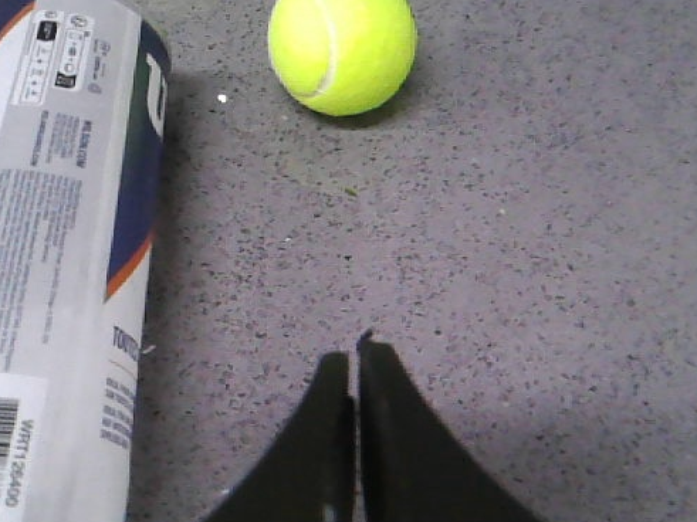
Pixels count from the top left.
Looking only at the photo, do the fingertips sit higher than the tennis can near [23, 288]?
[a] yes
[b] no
[b] no

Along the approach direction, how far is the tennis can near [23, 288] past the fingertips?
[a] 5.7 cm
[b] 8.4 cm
[b] 8.4 cm

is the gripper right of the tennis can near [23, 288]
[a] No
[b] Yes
[b] Yes

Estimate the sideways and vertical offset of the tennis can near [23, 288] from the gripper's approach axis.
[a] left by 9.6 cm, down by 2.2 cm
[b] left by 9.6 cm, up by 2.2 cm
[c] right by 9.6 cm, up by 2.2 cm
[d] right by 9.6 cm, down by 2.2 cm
[a] left by 9.6 cm, down by 2.2 cm

